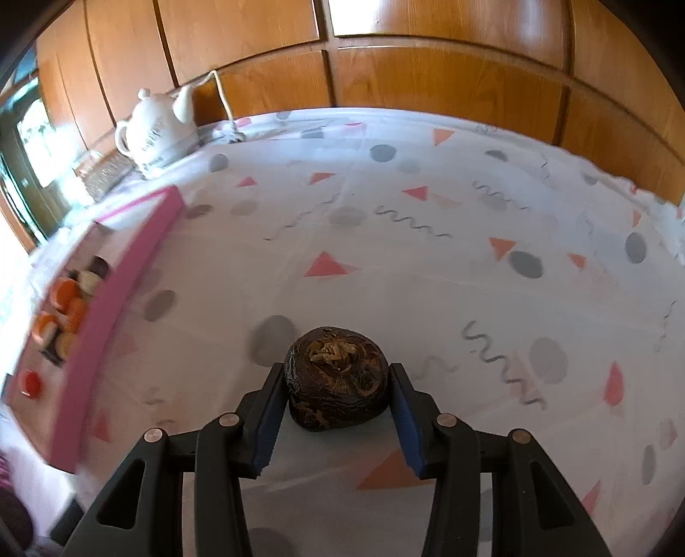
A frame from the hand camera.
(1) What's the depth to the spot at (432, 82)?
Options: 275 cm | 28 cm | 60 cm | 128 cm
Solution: 28 cm
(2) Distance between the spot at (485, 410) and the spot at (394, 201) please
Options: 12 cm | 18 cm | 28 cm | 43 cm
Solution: 18 cm
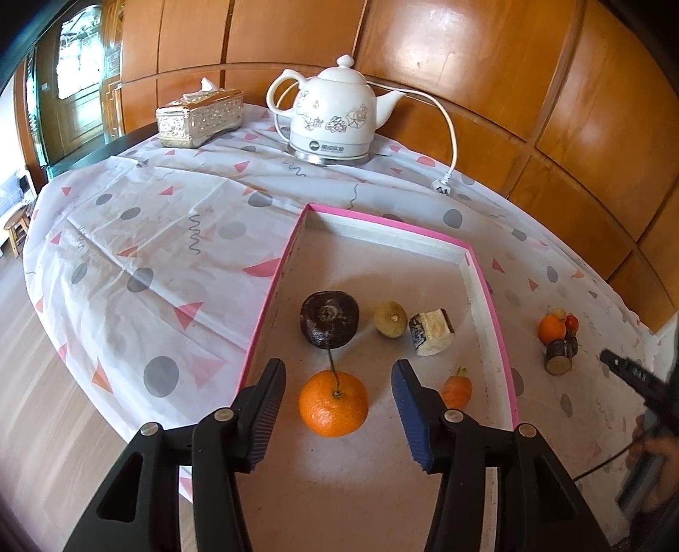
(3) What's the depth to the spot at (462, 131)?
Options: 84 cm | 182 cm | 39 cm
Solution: 39 cm
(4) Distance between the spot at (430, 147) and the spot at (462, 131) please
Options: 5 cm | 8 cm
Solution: 8 cm
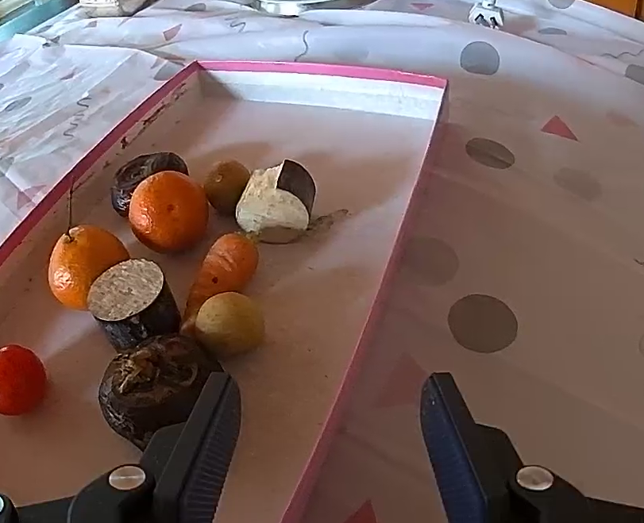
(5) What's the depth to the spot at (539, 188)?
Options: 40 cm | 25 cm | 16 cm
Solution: 25 cm
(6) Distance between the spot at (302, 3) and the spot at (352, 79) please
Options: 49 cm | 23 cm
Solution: 23 cm
